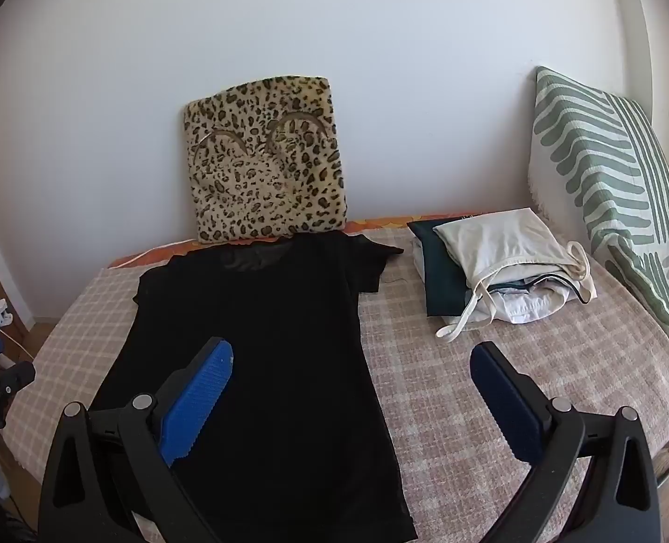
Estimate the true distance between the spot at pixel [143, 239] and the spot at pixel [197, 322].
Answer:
56.3 cm
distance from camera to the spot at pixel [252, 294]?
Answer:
44.8 cm
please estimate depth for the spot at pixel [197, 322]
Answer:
40.2 cm
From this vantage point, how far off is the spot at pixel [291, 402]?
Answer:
27.9 cm
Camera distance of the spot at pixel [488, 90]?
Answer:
54.1 cm
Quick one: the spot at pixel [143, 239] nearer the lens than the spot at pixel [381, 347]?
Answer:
no
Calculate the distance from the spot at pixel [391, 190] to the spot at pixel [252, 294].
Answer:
44.1 cm
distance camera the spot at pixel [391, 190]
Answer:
69.4 cm
